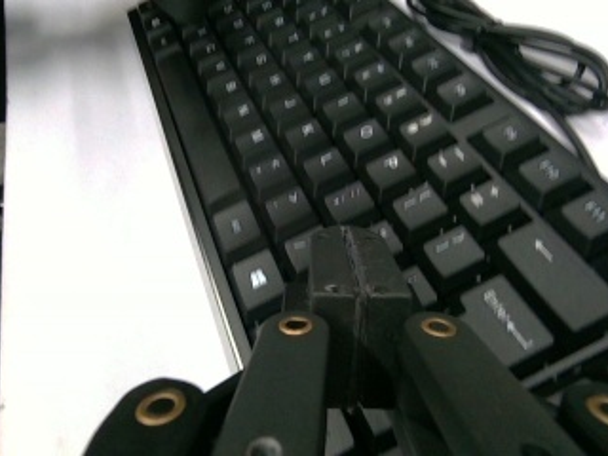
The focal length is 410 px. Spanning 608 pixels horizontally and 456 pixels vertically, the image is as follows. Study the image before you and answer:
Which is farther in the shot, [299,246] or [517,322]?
[299,246]

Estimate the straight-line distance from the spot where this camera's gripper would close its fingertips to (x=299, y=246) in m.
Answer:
0.028

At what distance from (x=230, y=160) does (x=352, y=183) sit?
0.053 meters

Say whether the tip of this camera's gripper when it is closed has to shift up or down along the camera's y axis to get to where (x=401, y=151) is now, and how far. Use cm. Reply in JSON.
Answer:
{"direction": "up", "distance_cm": 3.5}

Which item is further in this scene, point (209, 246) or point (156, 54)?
point (156, 54)

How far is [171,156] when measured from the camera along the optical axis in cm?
18.5

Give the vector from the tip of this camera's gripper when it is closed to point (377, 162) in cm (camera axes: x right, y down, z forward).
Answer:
(1.8, -3.0, 3.6)

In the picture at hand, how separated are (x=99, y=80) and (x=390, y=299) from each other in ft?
0.827

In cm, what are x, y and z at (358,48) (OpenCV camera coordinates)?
(2.4, -8.0, 18.5)

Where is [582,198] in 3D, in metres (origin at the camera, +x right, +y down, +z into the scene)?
(0.083, -0.009, 0.123)

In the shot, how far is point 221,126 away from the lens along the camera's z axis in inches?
7.32

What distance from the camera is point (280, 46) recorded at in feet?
0.657

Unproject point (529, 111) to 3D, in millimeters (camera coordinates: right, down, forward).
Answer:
(94, -49, 172)

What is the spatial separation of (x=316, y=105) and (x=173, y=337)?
0.358 feet

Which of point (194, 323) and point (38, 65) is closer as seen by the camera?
point (194, 323)

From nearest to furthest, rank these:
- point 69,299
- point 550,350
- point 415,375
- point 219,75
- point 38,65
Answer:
point 415,375 < point 550,350 < point 69,299 < point 219,75 < point 38,65

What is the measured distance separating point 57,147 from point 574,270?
0.245 metres

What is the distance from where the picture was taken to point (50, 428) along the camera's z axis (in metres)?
0.142

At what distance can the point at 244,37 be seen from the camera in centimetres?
21.2

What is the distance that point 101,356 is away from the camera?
15.2 cm

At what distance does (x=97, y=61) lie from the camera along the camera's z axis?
10.40 inches

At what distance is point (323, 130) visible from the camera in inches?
6.79

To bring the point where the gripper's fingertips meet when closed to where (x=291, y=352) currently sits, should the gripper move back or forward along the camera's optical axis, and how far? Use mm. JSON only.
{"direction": "back", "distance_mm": 50}

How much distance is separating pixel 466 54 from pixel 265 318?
162 mm

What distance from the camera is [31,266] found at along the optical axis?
184mm

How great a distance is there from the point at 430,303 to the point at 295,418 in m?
0.079

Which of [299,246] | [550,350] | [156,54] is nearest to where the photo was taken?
[550,350]
